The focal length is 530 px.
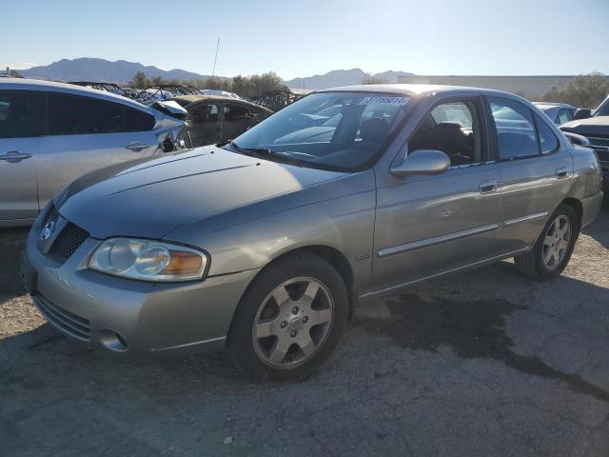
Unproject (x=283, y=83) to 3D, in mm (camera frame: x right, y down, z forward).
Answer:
(-2038, -13813, 50062)

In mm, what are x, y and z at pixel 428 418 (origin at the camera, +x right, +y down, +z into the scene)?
(632, 966, 2676)

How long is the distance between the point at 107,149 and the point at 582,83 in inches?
1449

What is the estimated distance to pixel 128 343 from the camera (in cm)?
247

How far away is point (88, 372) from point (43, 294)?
507 millimetres

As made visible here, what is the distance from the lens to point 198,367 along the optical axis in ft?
9.96

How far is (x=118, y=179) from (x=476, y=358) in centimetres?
247

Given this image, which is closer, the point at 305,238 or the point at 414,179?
the point at 305,238

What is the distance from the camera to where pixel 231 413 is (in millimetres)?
2627

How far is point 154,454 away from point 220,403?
1.53 feet

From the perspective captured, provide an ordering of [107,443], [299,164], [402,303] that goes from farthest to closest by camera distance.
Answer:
1. [402,303]
2. [299,164]
3. [107,443]

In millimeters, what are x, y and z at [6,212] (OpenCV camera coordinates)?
(-2663, -140, 4695)

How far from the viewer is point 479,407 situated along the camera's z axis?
9.15 ft

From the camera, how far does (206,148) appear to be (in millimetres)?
4059

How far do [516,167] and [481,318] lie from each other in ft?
3.85

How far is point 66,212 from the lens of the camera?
2910 millimetres

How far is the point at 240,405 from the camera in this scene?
2697 millimetres

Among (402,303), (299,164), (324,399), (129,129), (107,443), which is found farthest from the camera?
(129,129)

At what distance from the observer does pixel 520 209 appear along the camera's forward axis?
4.08 metres

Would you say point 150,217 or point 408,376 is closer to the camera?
point 150,217

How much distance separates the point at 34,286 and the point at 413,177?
89.4 inches

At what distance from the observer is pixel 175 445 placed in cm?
238
